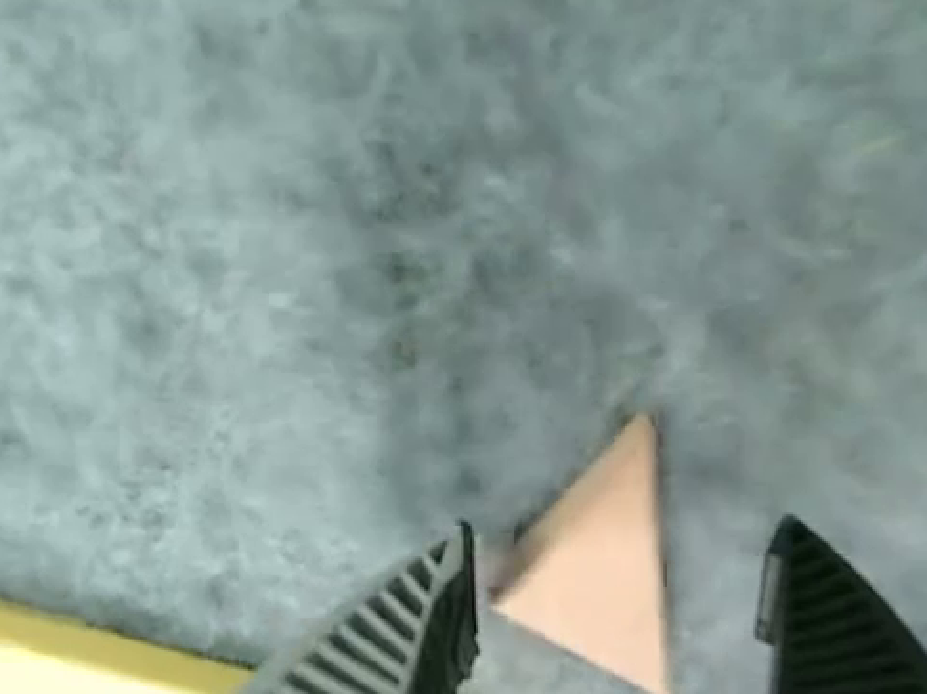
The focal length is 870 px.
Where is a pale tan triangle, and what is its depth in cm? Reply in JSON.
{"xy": [595, 559], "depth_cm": 13.5}
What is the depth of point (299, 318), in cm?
12.7
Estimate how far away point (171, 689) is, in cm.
14.9
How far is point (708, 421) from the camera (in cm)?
13.2
